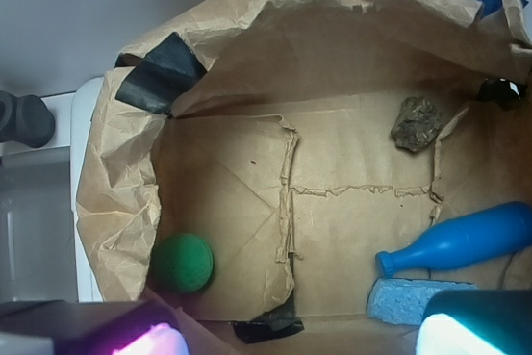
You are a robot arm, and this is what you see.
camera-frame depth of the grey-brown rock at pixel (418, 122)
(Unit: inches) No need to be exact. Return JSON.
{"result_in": 8}

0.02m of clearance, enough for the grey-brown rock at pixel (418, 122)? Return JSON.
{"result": false}

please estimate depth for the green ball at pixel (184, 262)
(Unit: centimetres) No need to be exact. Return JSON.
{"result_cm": 20}

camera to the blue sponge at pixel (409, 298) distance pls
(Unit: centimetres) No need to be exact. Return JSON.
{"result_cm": 21}

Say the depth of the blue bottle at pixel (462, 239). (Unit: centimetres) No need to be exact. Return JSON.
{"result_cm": 20}

